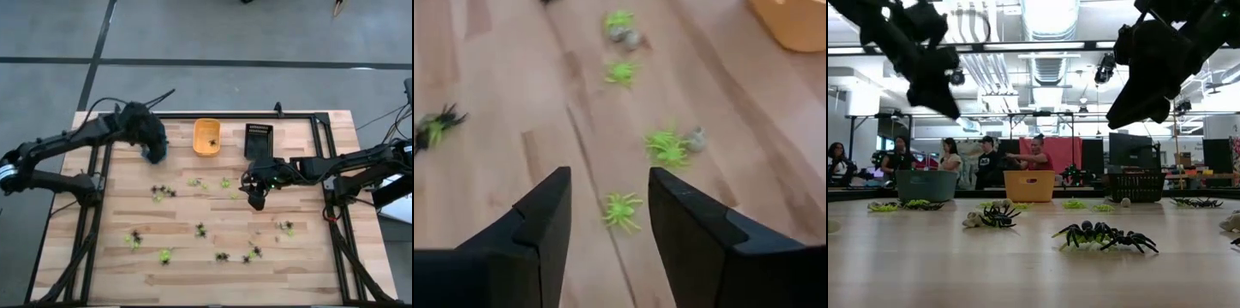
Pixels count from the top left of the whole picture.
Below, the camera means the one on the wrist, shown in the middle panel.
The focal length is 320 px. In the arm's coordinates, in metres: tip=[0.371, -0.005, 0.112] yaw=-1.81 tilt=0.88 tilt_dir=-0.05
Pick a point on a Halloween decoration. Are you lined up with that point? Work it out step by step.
Halloween decoration: at (620, 208)
Spot straight below the gripper: (642, 240)
Error right in the picture ≈ -0.013 m
Error up in the picture ≈ 0.021 m
Picture right, in the arm's axes = (cos(yaw), sin(yaw)) = (cos(-1.81), sin(-1.81)) = (-0.237, -0.972)
Picture up, in the arm's axes = (-sin(yaw), cos(yaw)) = (0.972, -0.237)
Move = error right × picture right + error up × picture up = -0.013 × (-0.237, -0.972) + 0.021 × (0.972, -0.237) = (0.023, 0.008) m
Target = tip + move = (0.371, -0.005) + (0.023, 0.008) = (0.394, 0.003) m
Length of the move = √(0.023² + 0.008²) = 0.024 m
Lined up (within 0.02 m)? 0.024 ≥ 0.02, so no
